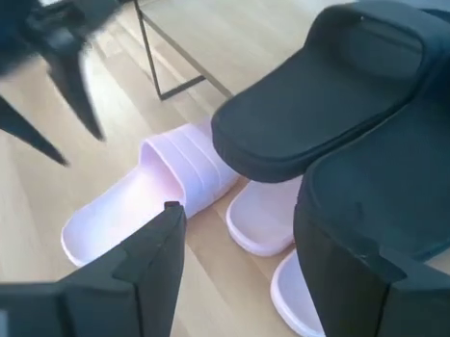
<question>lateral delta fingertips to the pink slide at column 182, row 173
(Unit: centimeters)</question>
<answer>It's 4.9 cm left.</answer>
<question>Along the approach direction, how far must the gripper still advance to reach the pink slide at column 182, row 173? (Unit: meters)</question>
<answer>The pink slide at column 182, row 173: 0.245 m.</answer>
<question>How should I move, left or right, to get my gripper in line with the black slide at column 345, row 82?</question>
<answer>Right, as far as I can tell.</answer>
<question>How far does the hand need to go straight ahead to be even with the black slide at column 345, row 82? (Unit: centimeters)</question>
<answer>That'd be 14.8 cm.</answer>
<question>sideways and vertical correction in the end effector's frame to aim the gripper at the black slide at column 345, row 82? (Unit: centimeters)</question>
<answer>The gripper should go 8.7 cm right and 3.4 cm up.</answer>
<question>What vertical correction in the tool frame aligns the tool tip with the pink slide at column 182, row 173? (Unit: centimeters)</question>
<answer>In the gripper's frame, the vertical correction needed to align with the pink slide at column 182, row 173 is 7.8 cm down.</answer>
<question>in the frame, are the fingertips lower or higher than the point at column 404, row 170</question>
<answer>In the frame, the fingertips appear lower than the point at column 404, row 170.</answer>
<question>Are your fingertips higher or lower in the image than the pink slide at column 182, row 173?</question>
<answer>The fingertips are lower in the image.</answer>
